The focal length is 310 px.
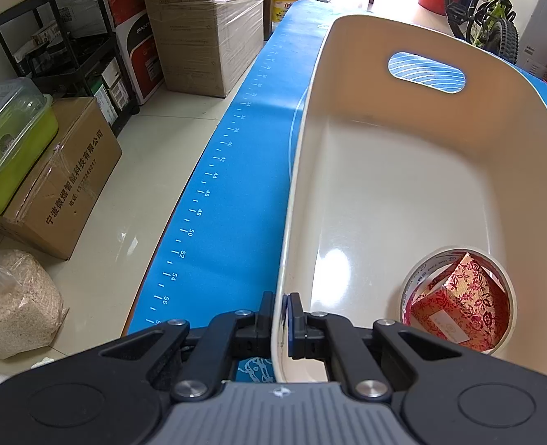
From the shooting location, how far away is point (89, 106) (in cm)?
67.0

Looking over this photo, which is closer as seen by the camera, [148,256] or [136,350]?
[136,350]

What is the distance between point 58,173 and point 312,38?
25.12 inches

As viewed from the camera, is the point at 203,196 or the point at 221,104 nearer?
the point at 203,196

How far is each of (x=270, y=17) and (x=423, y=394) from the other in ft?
4.504

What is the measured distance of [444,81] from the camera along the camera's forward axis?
35.9cm

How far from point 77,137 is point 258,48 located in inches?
30.17

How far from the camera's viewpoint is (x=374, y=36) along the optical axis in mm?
227

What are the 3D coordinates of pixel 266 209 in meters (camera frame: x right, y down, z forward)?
(-0.005, -0.011, 0.255)

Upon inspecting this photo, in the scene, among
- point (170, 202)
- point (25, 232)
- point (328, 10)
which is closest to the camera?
point (328, 10)

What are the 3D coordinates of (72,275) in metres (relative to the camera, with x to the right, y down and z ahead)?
(-0.534, 0.137, 0.683)

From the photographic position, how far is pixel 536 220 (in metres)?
0.192

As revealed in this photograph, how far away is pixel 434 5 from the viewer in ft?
4.850

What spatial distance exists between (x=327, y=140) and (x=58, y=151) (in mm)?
659

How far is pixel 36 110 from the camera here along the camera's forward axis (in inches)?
20.98

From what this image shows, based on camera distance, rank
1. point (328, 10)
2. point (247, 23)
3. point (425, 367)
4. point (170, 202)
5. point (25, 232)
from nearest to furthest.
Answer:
point (425, 367) < point (328, 10) < point (25, 232) < point (170, 202) < point (247, 23)

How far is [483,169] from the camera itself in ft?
0.886

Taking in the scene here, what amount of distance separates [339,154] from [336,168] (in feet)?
0.056

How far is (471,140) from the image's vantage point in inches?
10.78

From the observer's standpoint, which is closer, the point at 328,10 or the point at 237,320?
the point at 237,320

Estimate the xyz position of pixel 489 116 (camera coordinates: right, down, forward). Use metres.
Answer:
(0.219, -0.110, 0.244)

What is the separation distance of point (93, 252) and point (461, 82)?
2.894 feet

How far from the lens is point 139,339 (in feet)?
0.247
